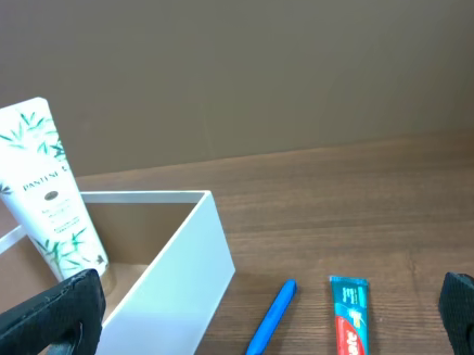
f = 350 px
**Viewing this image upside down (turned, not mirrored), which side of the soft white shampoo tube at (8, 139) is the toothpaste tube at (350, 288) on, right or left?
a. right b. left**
b.

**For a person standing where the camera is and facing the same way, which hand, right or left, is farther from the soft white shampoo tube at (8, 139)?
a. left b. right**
b.

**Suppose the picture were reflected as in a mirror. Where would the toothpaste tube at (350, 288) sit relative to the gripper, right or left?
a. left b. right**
a.

